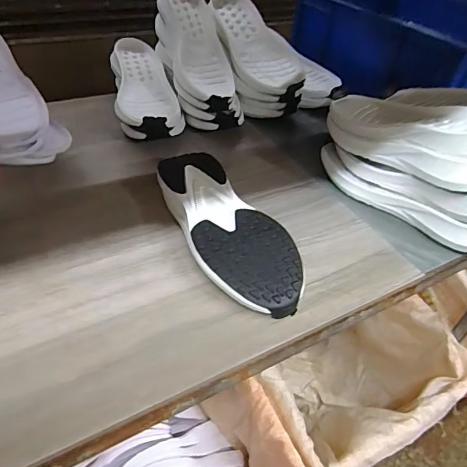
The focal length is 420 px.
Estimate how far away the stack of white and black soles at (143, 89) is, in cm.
75.5
